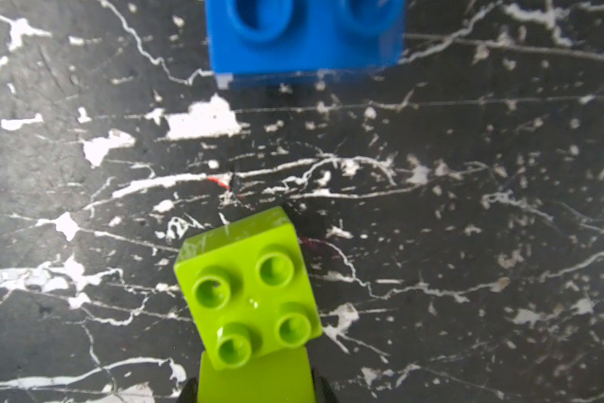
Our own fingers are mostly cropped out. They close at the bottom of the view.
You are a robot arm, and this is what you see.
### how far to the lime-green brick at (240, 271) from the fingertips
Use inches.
~1.7 in

